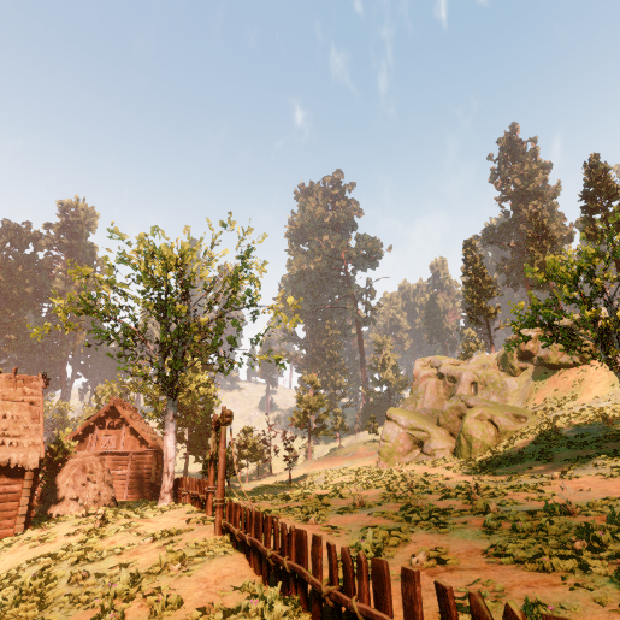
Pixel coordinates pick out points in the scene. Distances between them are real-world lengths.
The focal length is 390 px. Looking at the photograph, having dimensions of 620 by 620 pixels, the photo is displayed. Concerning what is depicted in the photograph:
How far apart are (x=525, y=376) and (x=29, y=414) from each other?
127 ft

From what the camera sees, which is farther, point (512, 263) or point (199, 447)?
point (512, 263)

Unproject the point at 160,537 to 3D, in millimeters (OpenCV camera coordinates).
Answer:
(-4684, 7243, 12196)

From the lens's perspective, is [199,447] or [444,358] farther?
[444,358]

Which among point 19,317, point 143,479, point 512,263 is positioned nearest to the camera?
point 143,479

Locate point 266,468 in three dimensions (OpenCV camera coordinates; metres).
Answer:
(-6.96, 26.54, 63.42)

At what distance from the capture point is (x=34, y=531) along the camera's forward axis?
49.5ft

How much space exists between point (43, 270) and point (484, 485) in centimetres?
8855

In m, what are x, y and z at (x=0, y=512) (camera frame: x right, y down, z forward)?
(-13.83, 9.15, 17.70)

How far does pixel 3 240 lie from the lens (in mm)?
70088

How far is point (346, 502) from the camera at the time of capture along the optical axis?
53.4 feet

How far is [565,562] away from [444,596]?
4840mm

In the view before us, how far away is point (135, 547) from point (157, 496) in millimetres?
17270

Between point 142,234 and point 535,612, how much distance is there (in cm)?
2283

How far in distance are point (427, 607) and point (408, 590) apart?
2364 mm

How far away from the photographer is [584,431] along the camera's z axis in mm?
21063

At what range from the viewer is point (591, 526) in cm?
867

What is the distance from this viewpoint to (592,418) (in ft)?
75.9

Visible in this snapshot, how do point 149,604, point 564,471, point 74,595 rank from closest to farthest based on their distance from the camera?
point 149,604
point 74,595
point 564,471

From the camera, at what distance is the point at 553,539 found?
8054mm

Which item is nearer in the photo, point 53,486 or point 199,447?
point 53,486

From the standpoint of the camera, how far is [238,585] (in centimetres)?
823

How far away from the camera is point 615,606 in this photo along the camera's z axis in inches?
207
